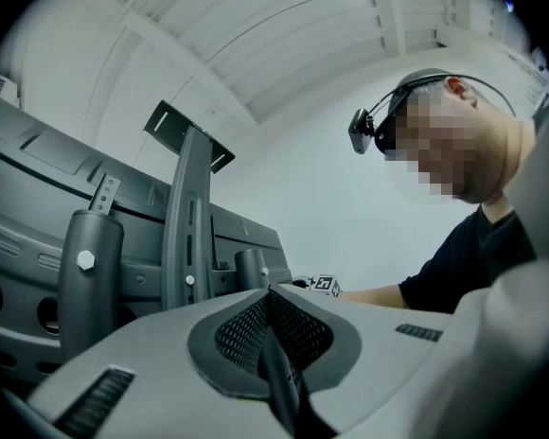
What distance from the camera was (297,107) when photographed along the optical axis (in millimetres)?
1010

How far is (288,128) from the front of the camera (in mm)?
1005

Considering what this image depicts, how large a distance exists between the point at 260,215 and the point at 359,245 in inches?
24.18

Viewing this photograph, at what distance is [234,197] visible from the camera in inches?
44.12

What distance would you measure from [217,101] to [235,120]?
26.3cm

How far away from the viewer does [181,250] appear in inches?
6.52

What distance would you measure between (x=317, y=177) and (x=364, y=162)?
0.927 ft

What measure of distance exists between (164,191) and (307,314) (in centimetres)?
35.6

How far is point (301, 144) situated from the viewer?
913mm

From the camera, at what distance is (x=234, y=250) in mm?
371

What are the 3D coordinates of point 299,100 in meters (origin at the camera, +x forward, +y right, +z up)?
(1.018, 0.227, 1.028)

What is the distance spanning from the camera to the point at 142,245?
171 millimetres

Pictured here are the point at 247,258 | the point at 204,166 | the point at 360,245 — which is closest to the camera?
the point at 247,258

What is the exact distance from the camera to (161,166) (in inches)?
55.67

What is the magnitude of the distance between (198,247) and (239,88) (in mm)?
1436

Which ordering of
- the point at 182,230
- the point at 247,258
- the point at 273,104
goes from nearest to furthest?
the point at 182,230
the point at 247,258
the point at 273,104

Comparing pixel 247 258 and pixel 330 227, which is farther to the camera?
pixel 330 227

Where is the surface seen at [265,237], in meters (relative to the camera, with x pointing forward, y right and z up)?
(0.616, -0.039, -0.076)

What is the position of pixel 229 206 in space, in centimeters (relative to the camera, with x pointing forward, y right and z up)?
(112.4, -36.5, 10.4)

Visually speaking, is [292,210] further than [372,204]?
Yes

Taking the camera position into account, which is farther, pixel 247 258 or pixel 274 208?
pixel 274 208

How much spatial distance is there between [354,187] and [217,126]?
4.553 ft

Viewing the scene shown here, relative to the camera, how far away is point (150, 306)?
108mm
